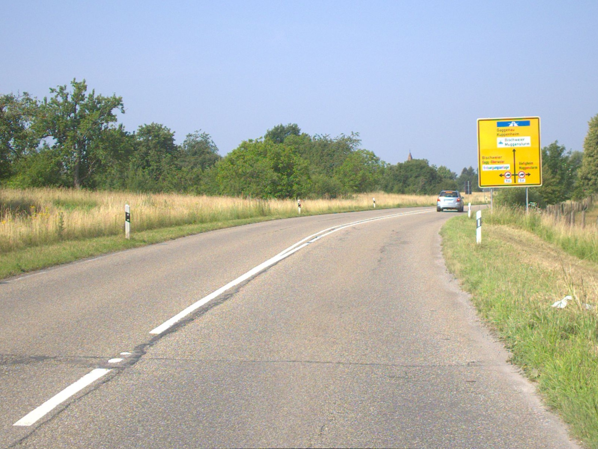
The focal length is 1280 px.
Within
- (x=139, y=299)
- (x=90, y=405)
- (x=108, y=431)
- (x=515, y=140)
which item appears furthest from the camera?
(x=515, y=140)

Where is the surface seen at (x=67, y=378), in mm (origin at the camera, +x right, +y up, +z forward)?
(-1893, -1255, 10502)

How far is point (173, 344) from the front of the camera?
1334 cm

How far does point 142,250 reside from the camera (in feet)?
103

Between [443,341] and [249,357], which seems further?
[443,341]

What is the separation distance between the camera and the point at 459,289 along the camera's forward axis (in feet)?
69.3

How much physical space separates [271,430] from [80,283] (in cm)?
1306

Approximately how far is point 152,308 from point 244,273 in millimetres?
6929

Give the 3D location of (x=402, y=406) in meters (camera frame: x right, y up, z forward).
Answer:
(0.78, -1.36, 9.66)

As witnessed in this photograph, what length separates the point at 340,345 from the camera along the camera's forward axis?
13430mm

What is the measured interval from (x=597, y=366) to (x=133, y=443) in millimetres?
4187

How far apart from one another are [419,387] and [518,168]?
54.0 metres

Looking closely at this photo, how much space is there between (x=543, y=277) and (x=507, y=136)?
1637 inches

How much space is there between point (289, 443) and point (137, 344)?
17.7 feet

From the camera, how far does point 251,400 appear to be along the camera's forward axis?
31.5 ft

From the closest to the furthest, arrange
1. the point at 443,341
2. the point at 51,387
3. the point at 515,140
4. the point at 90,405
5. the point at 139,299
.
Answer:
the point at 90,405 < the point at 51,387 < the point at 443,341 < the point at 139,299 < the point at 515,140

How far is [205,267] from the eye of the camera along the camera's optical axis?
2575 centimetres

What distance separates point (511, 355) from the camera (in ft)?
42.3

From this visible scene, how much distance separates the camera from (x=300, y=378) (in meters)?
10.8

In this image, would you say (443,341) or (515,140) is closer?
(443,341)

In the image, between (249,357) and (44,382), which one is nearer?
(44,382)

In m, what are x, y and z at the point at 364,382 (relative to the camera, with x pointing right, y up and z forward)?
(0.55, -1.32, 10.78)

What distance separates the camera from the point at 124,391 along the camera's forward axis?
9.98 m
